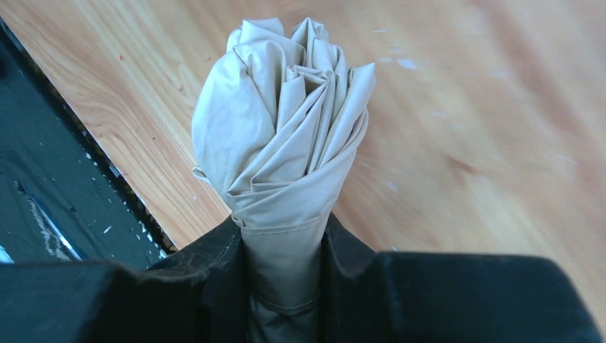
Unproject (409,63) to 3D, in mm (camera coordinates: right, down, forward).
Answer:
(68, -66, 191)

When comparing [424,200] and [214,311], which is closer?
[214,311]

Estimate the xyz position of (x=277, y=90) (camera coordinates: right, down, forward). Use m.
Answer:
(-0.007, -0.024, 0.094)

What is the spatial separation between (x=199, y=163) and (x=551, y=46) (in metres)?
0.210

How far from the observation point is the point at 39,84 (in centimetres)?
23.0

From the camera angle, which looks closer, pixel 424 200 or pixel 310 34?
pixel 310 34

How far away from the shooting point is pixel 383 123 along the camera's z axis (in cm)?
19.9

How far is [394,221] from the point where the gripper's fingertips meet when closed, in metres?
0.094

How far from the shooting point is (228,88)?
0.090 m

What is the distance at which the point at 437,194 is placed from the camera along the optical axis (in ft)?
0.664

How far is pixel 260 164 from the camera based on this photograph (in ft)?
0.296

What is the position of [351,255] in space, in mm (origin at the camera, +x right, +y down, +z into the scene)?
(14, 23, 81)

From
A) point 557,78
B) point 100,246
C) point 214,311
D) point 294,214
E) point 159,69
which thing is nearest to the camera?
point 214,311

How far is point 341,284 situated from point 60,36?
0.887 feet

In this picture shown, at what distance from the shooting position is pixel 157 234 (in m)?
0.242

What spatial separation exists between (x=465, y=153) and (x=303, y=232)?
0.147 meters

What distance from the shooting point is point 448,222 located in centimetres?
20.4

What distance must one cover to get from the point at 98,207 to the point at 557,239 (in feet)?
1.080

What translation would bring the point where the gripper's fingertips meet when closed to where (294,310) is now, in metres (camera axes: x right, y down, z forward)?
(0.004, 0.030, -0.045)

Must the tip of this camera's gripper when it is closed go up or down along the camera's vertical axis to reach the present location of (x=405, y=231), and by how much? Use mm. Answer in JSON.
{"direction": "down", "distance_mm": 25}

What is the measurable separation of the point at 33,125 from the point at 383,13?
0.884 feet

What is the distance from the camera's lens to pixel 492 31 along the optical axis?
7.14 inches

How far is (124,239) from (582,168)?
32.3cm

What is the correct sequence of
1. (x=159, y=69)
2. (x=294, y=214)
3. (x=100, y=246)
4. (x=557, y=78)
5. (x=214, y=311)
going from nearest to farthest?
1. (x=214, y=311)
2. (x=294, y=214)
3. (x=557, y=78)
4. (x=159, y=69)
5. (x=100, y=246)

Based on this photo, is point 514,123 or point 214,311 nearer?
point 214,311

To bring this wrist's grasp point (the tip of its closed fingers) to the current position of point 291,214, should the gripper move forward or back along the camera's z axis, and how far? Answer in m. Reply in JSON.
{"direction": "back", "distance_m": 0.055}

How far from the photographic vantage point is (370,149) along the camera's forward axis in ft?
0.667
